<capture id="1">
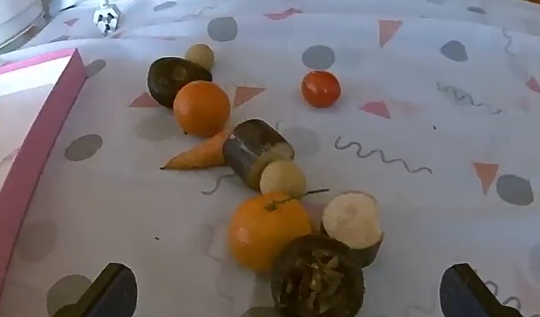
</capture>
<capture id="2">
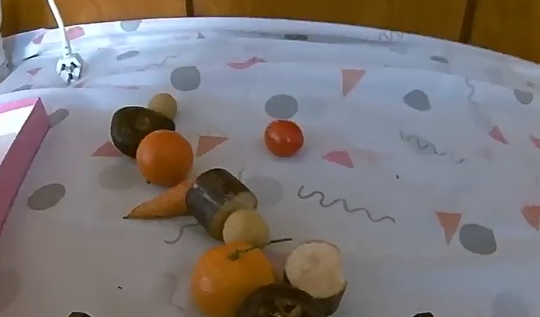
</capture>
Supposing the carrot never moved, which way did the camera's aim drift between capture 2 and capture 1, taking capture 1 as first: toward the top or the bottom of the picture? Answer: The top.
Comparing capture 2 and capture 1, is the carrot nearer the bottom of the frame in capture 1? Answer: No.
